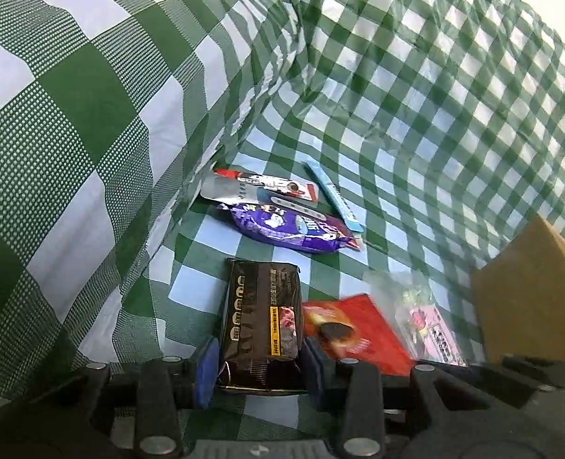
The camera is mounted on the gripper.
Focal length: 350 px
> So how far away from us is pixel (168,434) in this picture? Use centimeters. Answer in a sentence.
The camera is separated from pixel (168,434) by 6cm.
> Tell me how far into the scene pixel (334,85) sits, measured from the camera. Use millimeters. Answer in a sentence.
Pixel (334,85) sits 496mm from the camera.
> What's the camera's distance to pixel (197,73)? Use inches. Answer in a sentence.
The estimated depth of pixel (197,73) from the camera is 5in.
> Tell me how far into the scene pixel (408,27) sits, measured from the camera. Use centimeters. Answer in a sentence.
The distance between the lens and pixel (408,27) is 45cm.
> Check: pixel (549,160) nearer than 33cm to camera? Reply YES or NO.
NO.
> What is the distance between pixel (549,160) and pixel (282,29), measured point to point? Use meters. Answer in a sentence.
The distance separating pixel (549,160) and pixel (282,29) is roughly 0.55m.
